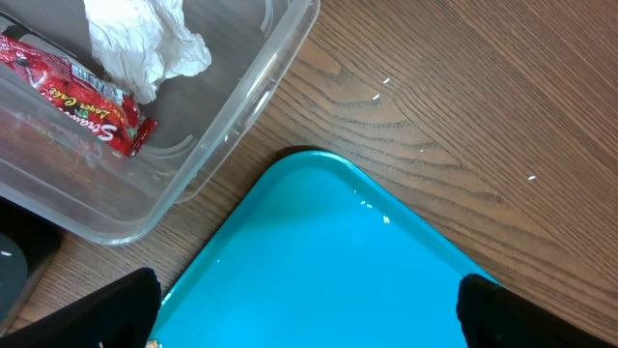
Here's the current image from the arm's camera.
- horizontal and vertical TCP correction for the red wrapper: Left by 14.4 centimeters and up by 3.4 centimeters
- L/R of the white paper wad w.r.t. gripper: Left
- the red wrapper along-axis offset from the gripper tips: 12.1 centimeters
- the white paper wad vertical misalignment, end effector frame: Up by 6.1 centimeters
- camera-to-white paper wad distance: 17.7 centimeters
